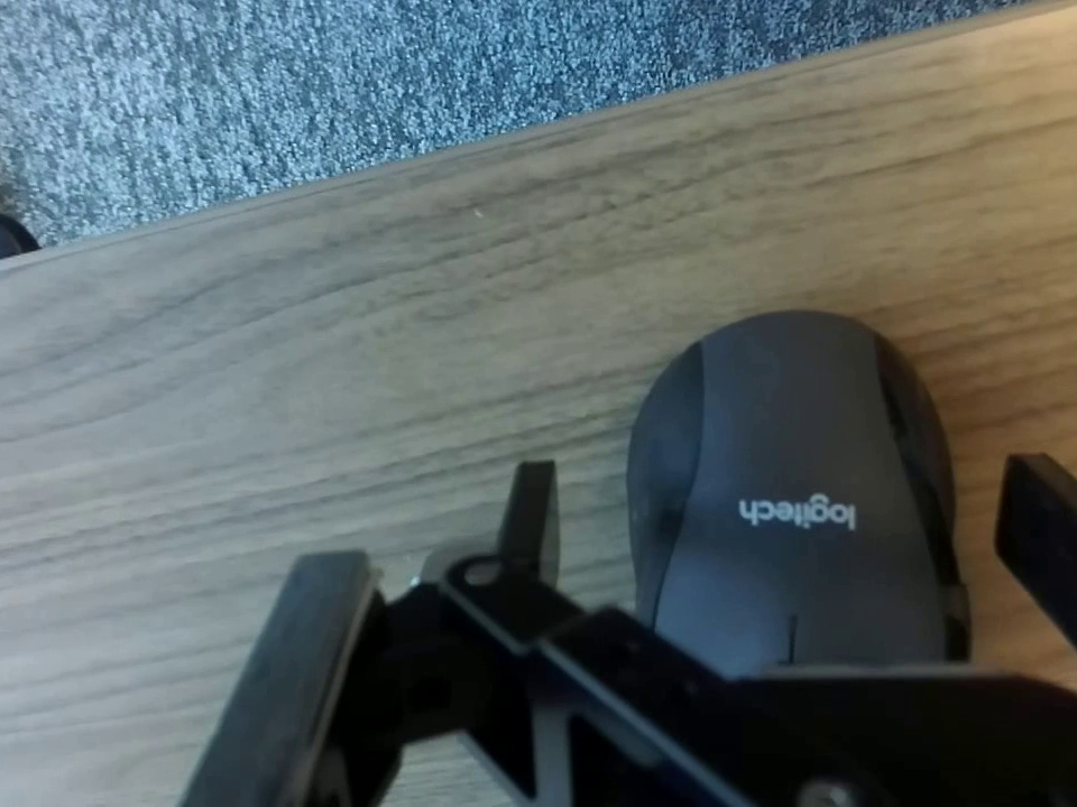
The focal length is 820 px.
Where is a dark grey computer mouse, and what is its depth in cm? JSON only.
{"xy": [786, 478], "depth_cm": 15.0}
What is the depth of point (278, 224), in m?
0.18
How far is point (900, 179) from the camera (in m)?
0.16
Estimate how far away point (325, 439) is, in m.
0.19
